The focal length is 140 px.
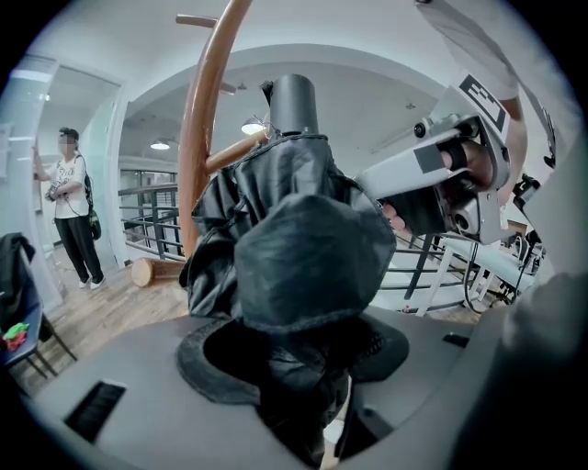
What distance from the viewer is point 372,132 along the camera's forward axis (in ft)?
12.031

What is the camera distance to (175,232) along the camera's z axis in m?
5.032

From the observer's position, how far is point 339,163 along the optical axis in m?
5.937

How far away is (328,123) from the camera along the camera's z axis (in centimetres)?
339.7
